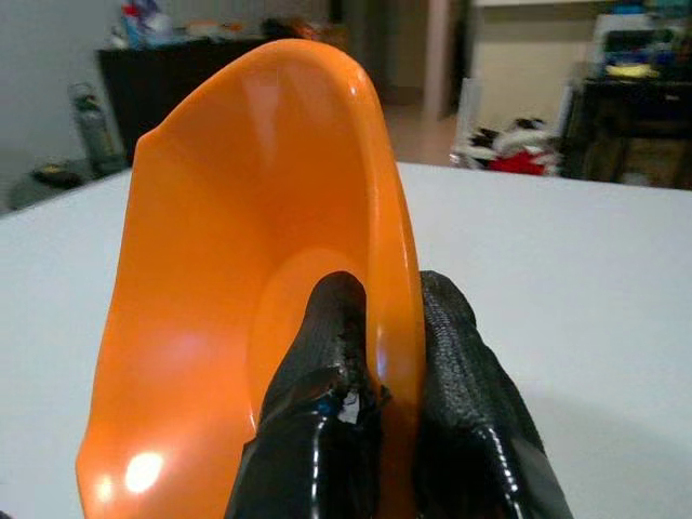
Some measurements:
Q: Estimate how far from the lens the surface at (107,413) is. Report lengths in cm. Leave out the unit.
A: 17.8
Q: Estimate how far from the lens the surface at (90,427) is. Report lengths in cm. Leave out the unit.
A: 17.7
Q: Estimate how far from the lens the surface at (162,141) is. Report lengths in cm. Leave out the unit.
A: 16.3
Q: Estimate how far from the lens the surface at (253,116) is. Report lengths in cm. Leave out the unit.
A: 13.3
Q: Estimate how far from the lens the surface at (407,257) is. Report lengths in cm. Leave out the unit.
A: 6.6
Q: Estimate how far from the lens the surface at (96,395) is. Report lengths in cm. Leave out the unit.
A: 18.0
